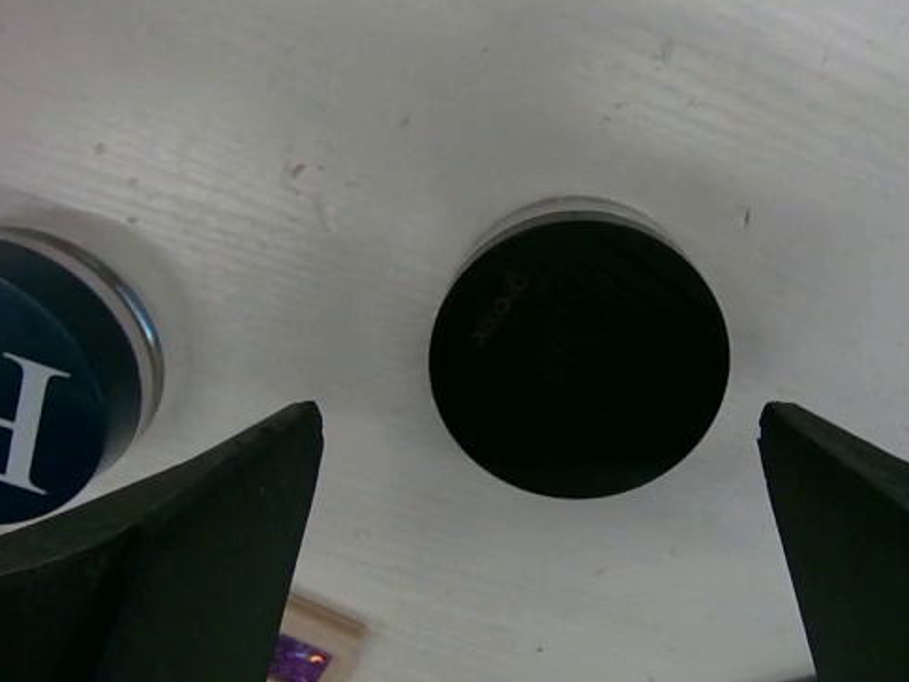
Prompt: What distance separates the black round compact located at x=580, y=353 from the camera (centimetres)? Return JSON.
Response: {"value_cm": 15}

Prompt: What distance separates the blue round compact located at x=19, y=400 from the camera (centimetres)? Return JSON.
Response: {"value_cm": 15}

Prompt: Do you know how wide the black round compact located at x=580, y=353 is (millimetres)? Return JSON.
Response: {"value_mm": 63}

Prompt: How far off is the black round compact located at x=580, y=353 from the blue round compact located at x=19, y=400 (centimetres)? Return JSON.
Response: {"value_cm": 12}

